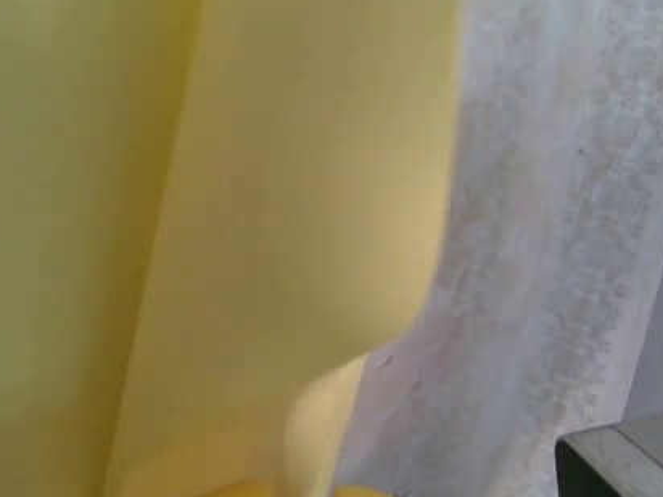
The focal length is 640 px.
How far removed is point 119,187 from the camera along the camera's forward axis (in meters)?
0.06

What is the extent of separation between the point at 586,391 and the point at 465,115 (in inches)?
10.37

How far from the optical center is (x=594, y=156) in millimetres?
227

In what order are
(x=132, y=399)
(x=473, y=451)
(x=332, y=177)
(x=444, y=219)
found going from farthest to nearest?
1. (x=473, y=451)
2. (x=444, y=219)
3. (x=332, y=177)
4. (x=132, y=399)

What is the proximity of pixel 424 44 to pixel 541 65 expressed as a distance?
60 mm

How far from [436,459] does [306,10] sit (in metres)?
0.12

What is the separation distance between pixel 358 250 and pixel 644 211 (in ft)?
0.96

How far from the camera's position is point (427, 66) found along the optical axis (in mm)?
114

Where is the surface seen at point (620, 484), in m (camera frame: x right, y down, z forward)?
(0.043, 0.036, 0.095)

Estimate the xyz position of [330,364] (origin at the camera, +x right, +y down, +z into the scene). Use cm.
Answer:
(0.0, 2.0, 11.0)

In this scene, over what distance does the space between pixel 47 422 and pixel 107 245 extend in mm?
19

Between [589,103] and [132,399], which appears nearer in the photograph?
[132,399]

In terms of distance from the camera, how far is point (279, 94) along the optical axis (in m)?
0.09

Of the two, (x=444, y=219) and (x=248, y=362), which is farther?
(x=444, y=219)

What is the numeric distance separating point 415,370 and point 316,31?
0.08 m

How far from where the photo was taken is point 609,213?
0.27 m

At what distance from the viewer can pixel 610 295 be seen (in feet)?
1.09

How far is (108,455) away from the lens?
7.1cm

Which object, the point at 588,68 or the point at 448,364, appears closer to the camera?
the point at 448,364

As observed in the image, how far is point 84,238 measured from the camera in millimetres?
62

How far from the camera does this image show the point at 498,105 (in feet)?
0.47

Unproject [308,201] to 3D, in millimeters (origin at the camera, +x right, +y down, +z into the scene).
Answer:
(-4, -7, 96)

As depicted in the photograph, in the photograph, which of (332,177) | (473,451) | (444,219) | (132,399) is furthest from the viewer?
(473,451)
